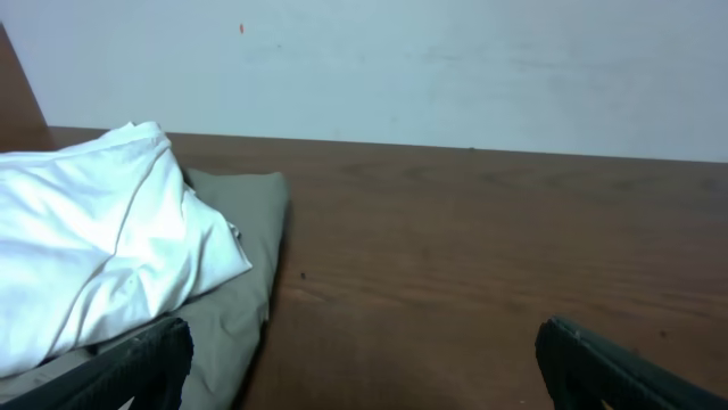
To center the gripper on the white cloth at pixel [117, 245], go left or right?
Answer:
left
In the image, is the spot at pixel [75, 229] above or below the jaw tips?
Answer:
above
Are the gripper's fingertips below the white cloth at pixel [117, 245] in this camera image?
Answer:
yep
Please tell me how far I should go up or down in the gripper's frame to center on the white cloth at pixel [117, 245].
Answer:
6.2 centimetres down
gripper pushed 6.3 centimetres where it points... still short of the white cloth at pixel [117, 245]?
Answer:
yep
